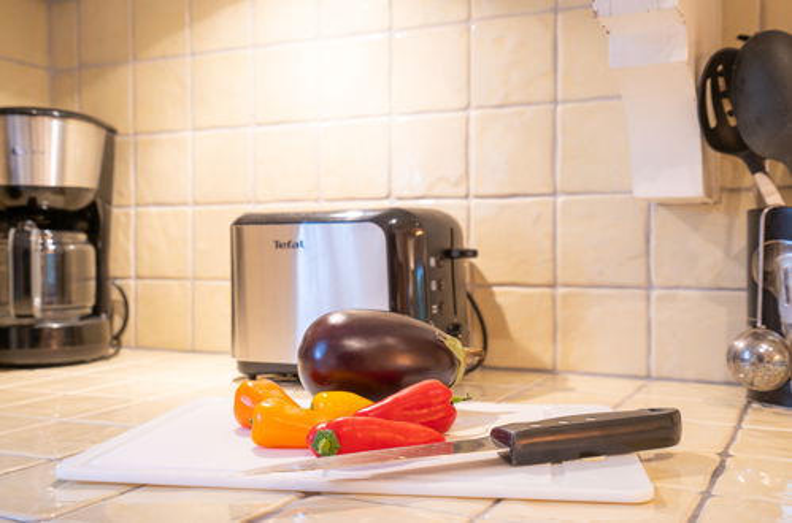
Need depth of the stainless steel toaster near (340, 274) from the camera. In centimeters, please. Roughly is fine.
The camera is 105 centimeters from the stainless steel toaster near (340, 274).

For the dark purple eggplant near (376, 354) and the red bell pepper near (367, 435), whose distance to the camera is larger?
the dark purple eggplant

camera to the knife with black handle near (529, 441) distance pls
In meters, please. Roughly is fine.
It's 0.72 meters away.

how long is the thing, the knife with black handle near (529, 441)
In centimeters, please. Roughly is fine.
27 centimeters end to end.

